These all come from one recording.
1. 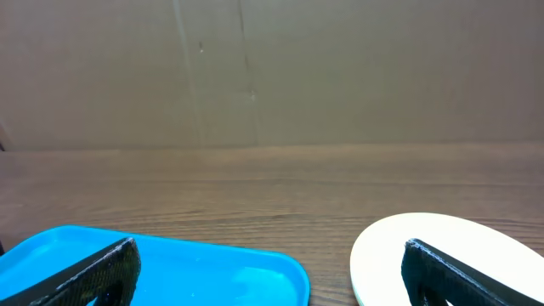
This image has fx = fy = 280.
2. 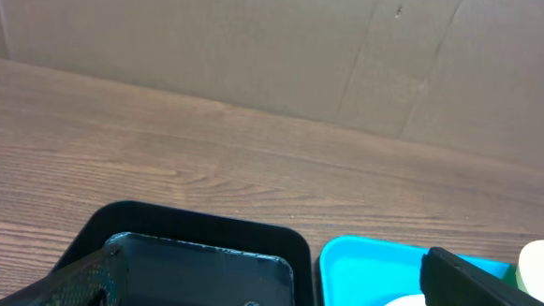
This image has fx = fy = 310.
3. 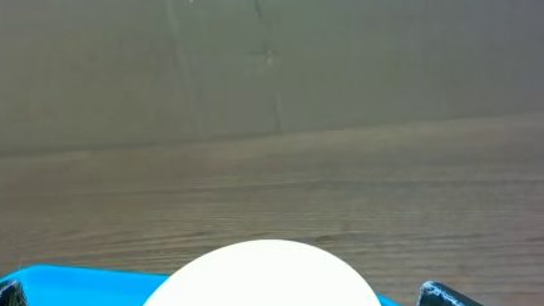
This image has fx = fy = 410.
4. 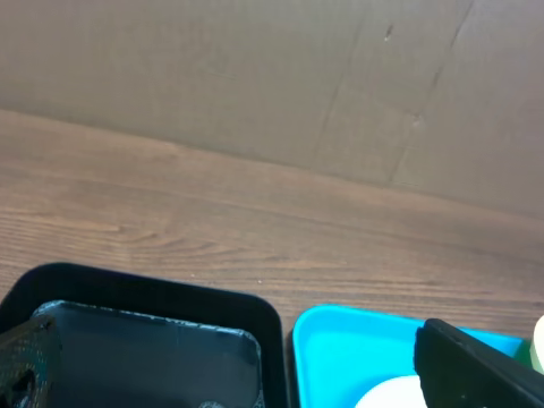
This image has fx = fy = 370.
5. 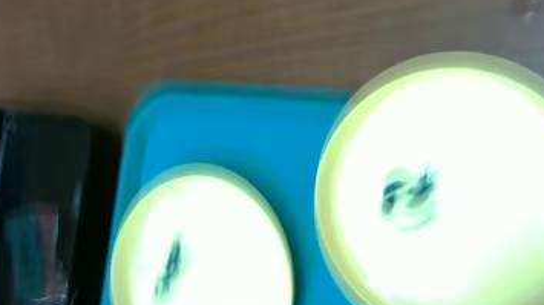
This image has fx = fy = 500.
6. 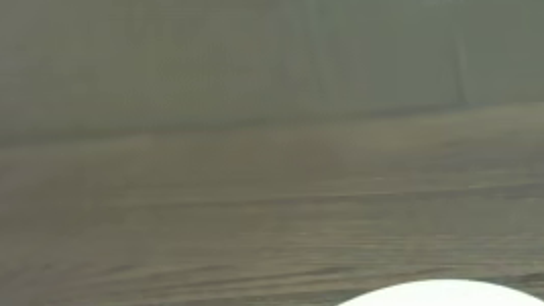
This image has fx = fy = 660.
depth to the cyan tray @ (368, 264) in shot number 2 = 32.2 centimeters
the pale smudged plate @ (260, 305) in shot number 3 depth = 32.2 centimeters
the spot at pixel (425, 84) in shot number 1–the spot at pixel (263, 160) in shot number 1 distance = 36.0 centimeters
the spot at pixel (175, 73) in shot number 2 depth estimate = 60.4 centimeters
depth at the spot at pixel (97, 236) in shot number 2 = 25.6 centimeters
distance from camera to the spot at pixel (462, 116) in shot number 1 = 55.6 centimeters
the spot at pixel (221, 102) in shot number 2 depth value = 60.9 centimeters
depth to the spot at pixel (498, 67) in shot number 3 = 56.4 centimeters
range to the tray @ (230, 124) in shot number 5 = 44.3 centimeters
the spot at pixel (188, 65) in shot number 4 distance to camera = 55.8 centimeters
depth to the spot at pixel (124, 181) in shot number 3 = 61.4 centimeters
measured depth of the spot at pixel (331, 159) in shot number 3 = 56.0 centimeters
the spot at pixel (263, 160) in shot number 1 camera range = 59.6 centimeters
